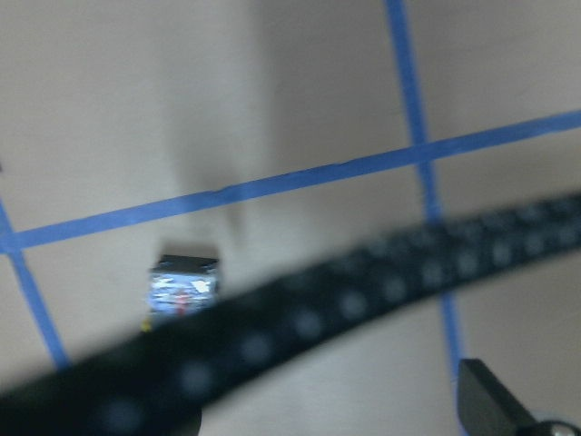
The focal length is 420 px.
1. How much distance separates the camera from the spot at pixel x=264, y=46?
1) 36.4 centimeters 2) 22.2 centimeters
2
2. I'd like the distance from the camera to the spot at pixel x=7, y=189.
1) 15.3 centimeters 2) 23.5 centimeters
2
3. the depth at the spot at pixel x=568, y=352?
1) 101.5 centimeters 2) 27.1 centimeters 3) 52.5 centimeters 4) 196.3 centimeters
2
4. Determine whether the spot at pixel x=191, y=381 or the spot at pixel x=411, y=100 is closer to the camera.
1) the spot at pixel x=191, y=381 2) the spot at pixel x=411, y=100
1
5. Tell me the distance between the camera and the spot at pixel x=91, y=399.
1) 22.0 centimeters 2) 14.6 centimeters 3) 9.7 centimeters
2
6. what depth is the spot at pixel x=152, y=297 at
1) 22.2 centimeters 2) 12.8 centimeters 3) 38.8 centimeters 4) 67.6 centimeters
1
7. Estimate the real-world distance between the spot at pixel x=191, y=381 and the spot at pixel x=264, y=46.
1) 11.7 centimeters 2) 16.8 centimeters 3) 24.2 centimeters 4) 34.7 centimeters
2
